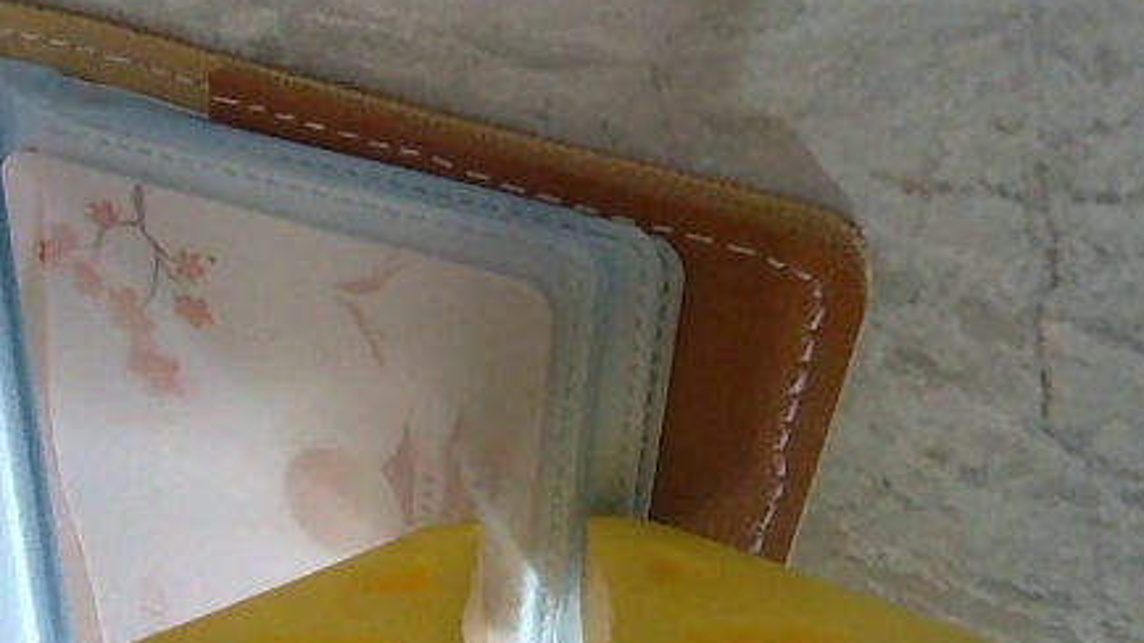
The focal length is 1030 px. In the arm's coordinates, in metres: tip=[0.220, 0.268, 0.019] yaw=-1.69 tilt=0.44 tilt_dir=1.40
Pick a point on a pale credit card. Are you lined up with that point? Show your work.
Pale credit card: pixel (278, 388)
Spot straight below the gripper: (542, 567)
Error right in the picture ≈ -0.024 m
Error up in the picture ≈ 0.016 m
Picture right, in the arm's axes = (cos(yaw), sin(yaw)) = (cos(-1.69), sin(-1.69)) = (-0.119, -0.993)
Picture up, in the arm's axes = (-sin(yaw), cos(yaw)) = (0.993, -0.119)
Move = error right × picture right + error up × picture up = -0.024 × (-0.119, -0.993) + 0.016 × (0.993, -0.119) = (0.019, 0.022) m
New position = tip + move = (0.220, 0.268) + (0.019, 0.022) = (0.239, 0.290) m
Distance to move = √(0.019² + 0.022²) = 0.029 m
Lined up (within 0.02 m)? 0.029 ≥ 0.02, so no
